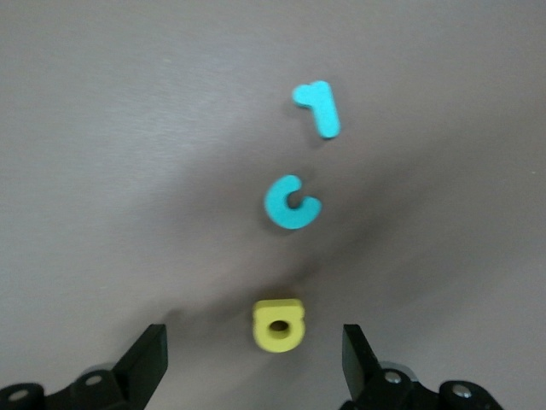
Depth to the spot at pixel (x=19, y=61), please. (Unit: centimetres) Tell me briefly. I'd estimate 14.3 cm.
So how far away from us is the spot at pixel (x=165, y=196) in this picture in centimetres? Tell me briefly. 15.7 cm or so.
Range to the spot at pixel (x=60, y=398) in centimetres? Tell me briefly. The spot at pixel (x=60, y=398) sits about 10.4 cm away.
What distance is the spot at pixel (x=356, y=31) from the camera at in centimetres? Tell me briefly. Roughly 15.4 cm from the viewpoint.
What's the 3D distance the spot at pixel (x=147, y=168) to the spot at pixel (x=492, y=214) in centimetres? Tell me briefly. Best guess: 17.7 cm.
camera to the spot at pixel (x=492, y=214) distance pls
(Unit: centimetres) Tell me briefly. 17.3 cm.
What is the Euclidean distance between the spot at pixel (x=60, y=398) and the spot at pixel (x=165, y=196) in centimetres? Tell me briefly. Close to 8.6 cm.
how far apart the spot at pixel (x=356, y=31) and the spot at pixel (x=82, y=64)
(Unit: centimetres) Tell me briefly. Close to 12.6 cm.
